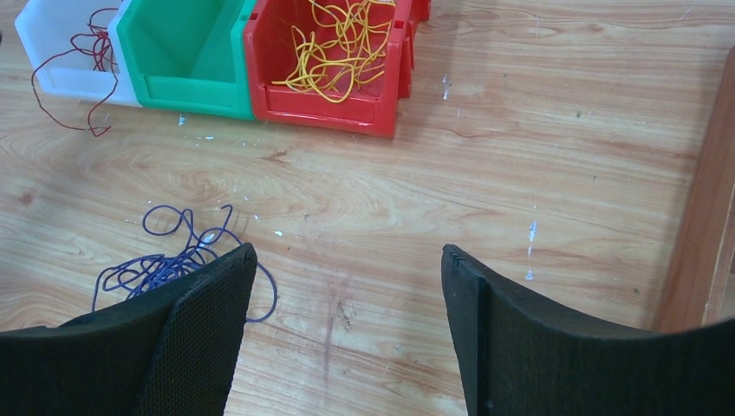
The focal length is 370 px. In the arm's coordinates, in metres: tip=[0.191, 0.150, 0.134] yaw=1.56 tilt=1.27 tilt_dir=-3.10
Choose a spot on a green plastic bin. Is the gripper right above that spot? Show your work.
Green plastic bin: at (179, 35)
Where the gripper would land: (389, 301)
Gap right in the image ≈ -0.192 m
Gap up in the image ≈ 0.252 m
Image right, in the arm's axes = (cos(yaw), sin(yaw)) = (cos(1.56), sin(1.56)) = (0.011, 1.000)
Image up, in the arm's axes = (-sin(yaw), cos(yaw)) = (-1.000, 0.011)
Move = gap right × image right + gap up × image up = -0.192 × (0.011, 1.000) + 0.252 × (-1.000, 0.011) = (-0.254, -0.189) m
New position = tip + move = (0.191, 0.150) + (-0.254, -0.189) = (-0.063, -0.039) m
Distance to move = √((-0.254)² + (-0.189)²) = 0.317 m
Lined up (within 0.02 m)? 0.317 ≥ 0.02, so no
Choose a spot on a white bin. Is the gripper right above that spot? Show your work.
White bin: at (52, 19)
Where the gripper would land: (389, 301)
Gap right in the image ≈ -0.312 m
Gap up in the image ≈ 0.265 m
Image right, in the arm's axes = (cos(yaw), sin(yaw)) = (cos(1.56), sin(1.56)) = (0.011, 1.000)
Image up, in the arm's axes = (-sin(yaw), cos(yaw)) = (-1.000, 0.011)
Move = gap right × image right + gap up × image up = -0.312 × (0.011, 1.000) + 0.265 × (-1.000, 0.011) = (-0.268, -0.309) m
New position = tip + move = (0.191, 0.150) + (-0.268, -0.309) = (-0.077, -0.159) m
Distance to move = √((-0.268)² + (-0.309)²) = 0.409 m
Lined up (within 0.02 m)? 0.409 ≥ 0.02, so no
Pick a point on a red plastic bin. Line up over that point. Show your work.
Red plastic bin: at (363, 114)
Where the gripper would land: (389, 301)
Gap right in the image ≈ -0.010 m
Gap up in the image ≈ 0.132 m
Image right, in the arm's axes = (cos(yaw), sin(yaw)) = (cos(1.56), sin(1.56)) = (0.011, 1.000)
Image up, in the arm's axes = (-sin(yaw), cos(yaw)) = (-1.000, 0.011)
Move = gap right × image right + gap up × image up = -0.010 × (0.011, 1.000) + 0.132 × (-1.000, 0.011) = (-0.132, -0.009) m
New position = tip + move = (0.191, 0.150) + (-0.132, -0.009) = (0.059, 0.141) m
Distance to move = √((-0.132)² + (-0.009)²) = 0.132 m
Lined up to begin with (within 0.02 m)? 0.132 ≥ 0.02, so no
